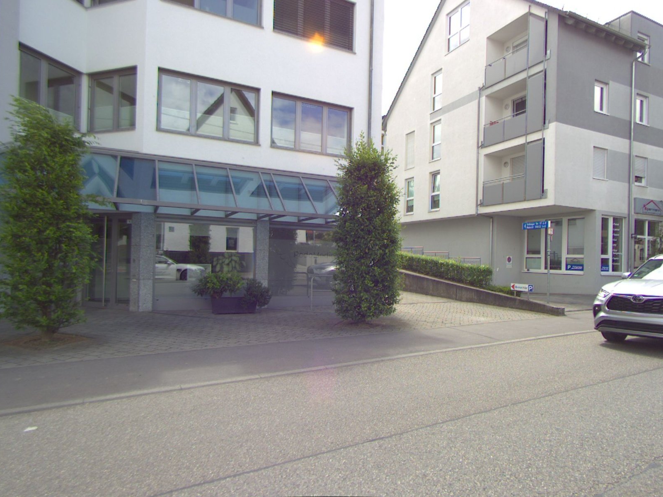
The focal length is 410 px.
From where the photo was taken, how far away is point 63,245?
664 centimetres

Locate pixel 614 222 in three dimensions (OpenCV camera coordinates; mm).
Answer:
(13512, -1201, 19451)

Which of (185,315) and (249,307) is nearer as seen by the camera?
(185,315)

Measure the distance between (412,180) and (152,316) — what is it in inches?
778

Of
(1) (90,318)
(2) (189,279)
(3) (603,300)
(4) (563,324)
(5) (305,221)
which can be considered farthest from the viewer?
(5) (305,221)

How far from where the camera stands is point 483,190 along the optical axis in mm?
20288

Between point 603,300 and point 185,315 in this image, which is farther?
point 185,315

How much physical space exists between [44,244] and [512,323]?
9480 millimetres

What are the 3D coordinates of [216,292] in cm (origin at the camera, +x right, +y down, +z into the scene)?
(-291, 107, 1033)

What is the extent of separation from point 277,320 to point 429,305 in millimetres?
5473

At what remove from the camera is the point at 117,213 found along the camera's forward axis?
10.5 meters

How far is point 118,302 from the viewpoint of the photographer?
34.4 ft

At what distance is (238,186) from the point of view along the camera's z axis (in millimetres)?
11344

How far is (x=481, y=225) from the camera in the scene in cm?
2178

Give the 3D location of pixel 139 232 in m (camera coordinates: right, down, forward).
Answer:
(-4.78, -0.39, 10.18)

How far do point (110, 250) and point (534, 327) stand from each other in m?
10.5

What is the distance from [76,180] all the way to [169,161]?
4069mm

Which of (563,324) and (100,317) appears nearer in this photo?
(100,317)

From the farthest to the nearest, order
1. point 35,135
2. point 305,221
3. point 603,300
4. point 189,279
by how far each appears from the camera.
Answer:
point 305,221, point 189,279, point 603,300, point 35,135

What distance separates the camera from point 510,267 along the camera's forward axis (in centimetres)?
2155

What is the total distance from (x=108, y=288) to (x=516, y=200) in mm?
16638

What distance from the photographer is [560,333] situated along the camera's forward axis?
8667 millimetres

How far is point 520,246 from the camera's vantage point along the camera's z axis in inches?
854
